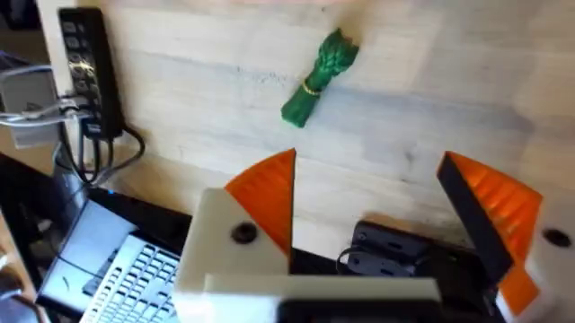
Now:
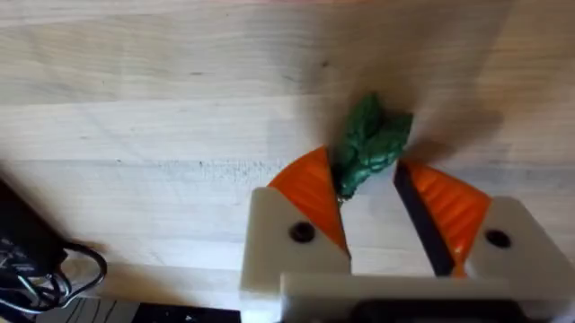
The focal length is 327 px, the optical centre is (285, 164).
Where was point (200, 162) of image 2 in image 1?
[238, 68]
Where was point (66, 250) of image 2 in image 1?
[123, 131]
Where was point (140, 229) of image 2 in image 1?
[180, 122]
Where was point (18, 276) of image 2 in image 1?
[84, 136]
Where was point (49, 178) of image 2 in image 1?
[140, 67]
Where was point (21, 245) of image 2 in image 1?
[100, 113]
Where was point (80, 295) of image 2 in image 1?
[113, 179]
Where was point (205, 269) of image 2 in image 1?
[211, 169]
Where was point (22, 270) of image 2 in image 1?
[91, 131]
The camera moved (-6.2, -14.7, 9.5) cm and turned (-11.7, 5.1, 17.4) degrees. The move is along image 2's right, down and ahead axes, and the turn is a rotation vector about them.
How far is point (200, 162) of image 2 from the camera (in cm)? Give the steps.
In image 1: (238, 68)
Lens distortion: small
With the camera's turn undone = (238, 68) rotated by (11.7, -5.1, -17.4) degrees = (163, 14)
Shift in y = 14 − 162 = -148 px
Pixels from centre = 14 − 164 = -150 px
Depth = (focal length × move down − pixels from centre × move ahead) / shift = (327 × (-14.7) − (-150) × 9.5) / (-148) = (-4806.9 − (-1425)) / (-148) = -3381.9 / (-148) = 22.9 cm
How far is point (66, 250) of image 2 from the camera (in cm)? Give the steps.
In image 1: (123, 131)
Lens distortion: small
With the camera's turn undone = (123, 131) rotated by (11.7, -5.1, -17.4) degrees = (67, 118)
Shift in y = 118 − 250 = -132 px
Pixels from centre = 118 − 164 = -46 px
Depth = (focal length × move down − pixels from centre × move ahead) / shift = (327 × (-14.7) − (-46) × 9.5) / (-132) = (-4806.9 − (-437)) / (-132) = -4369.9 / (-132) = 33.1 cm
